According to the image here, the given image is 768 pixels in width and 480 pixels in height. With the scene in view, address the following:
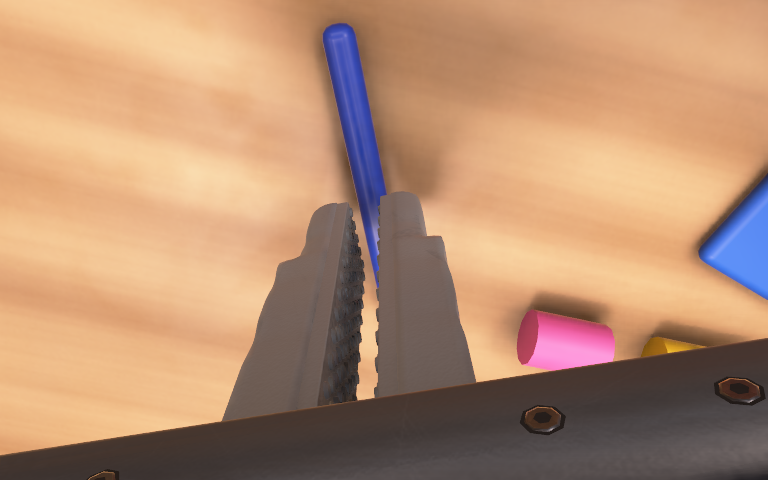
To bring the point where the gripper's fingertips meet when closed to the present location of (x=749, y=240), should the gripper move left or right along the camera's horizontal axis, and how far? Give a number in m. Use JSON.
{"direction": "right", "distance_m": 0.125}

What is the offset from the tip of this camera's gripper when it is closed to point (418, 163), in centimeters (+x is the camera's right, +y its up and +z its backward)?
(1.5, 2.4, -1.7)

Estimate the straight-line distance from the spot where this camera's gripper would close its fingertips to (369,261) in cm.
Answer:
3.4

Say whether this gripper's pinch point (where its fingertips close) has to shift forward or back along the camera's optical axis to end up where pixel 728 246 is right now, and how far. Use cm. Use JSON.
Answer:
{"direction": "forward", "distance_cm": 2.2}

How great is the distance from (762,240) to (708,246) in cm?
1.7

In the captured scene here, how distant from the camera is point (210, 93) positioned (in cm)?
19.2

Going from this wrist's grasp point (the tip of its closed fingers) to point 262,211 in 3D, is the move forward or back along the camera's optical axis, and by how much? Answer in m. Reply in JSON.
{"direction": "forward", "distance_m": 0.024}

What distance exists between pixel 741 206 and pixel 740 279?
0.027m

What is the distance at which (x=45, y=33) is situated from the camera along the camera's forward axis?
18.4cm

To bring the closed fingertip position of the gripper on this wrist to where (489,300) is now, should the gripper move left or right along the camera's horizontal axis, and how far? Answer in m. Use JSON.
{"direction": "right", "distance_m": 0.042}

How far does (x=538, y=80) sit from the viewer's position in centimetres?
19.0

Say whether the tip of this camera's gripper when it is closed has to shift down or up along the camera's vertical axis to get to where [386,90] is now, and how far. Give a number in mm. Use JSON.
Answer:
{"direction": "up", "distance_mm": 45}

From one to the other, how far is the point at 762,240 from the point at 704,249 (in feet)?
0.058

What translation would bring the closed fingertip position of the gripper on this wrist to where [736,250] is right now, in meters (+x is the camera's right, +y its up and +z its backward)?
(0.122, -0.005, -0.022)

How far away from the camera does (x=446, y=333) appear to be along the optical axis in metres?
0.105

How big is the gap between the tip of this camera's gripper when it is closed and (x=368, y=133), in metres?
0.032

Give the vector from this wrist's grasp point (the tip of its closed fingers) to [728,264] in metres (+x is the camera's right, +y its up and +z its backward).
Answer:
(0.121, -0.010, -0.025)

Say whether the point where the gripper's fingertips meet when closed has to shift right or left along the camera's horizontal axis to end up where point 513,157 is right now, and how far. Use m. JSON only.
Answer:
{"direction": "right", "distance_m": 0.046}

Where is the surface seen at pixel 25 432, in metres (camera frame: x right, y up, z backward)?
(-0.147, -0.079, -0.255)

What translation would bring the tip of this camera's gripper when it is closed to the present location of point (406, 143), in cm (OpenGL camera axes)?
(1.1, 3.0, -1.4)
